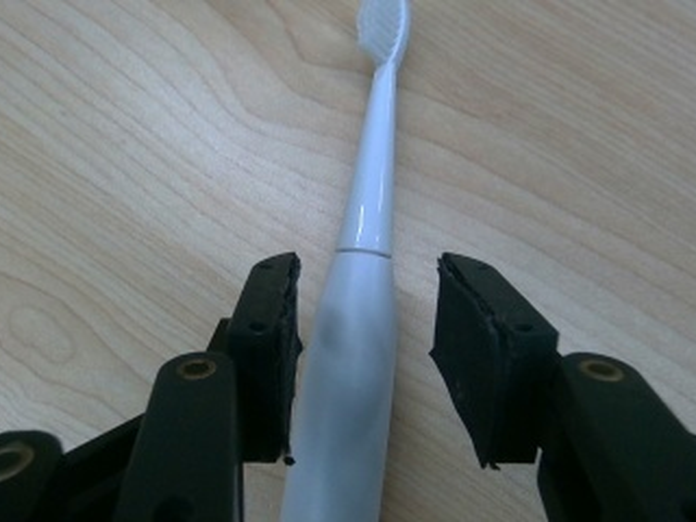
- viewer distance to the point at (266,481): 5 in
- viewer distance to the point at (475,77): 6 in
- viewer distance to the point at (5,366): 5 in
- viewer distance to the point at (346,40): 6 in
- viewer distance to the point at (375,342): 5 in
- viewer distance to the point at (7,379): 5 in
